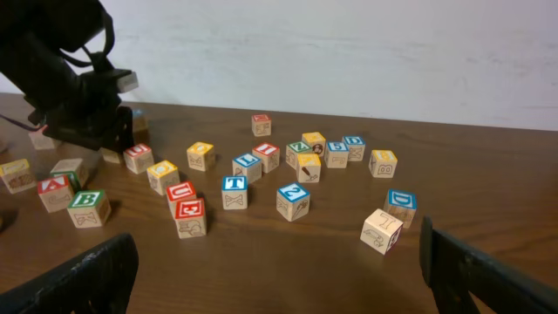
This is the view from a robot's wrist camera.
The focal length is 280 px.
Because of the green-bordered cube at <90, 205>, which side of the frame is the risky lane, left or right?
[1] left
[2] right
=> 1
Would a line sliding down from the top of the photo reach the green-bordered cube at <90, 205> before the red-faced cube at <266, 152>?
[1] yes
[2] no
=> 2
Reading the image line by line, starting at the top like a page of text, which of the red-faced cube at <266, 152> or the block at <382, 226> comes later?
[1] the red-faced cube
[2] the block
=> 2
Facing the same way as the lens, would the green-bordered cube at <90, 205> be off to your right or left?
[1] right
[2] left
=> 2
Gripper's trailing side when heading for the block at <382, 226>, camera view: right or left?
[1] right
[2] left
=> 2
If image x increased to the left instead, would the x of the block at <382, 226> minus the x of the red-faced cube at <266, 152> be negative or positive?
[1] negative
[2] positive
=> 1
